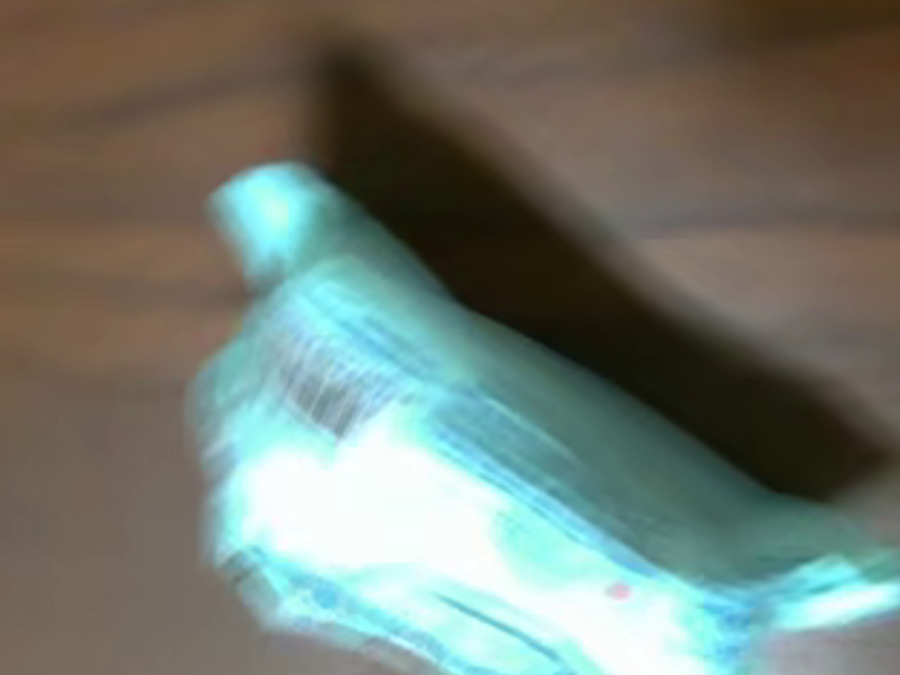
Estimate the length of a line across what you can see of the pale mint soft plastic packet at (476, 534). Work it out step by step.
Physical span ≈ 5.6 cm
Endpoints: (402, 648), (583, 370)
Apparent span = √((583 - 402)² + (648 - 370)²) = 332 px
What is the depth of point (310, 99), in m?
0.160
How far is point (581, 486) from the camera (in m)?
0.142
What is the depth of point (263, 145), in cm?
16.6
